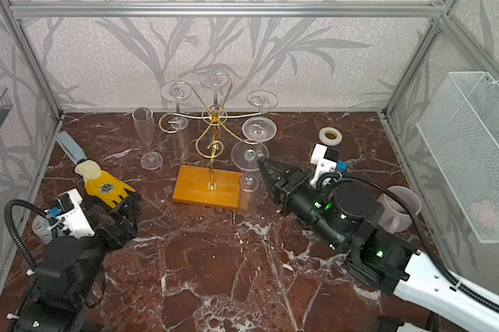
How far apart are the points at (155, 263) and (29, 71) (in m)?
0.713
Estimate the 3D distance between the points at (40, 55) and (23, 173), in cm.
37.1
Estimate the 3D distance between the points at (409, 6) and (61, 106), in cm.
114.6
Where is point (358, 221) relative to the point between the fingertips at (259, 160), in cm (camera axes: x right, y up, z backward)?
11.3, -7.6, 17.2
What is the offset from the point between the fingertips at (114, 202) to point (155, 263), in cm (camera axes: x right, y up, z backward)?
6.2, -18.4, -16.3
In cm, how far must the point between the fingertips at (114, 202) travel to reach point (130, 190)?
27.6
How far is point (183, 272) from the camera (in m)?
0.880
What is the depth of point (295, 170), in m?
0.619
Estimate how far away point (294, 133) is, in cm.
118.6
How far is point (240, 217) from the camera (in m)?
0.977
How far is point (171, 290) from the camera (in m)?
0.851
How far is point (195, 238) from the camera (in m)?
0.940
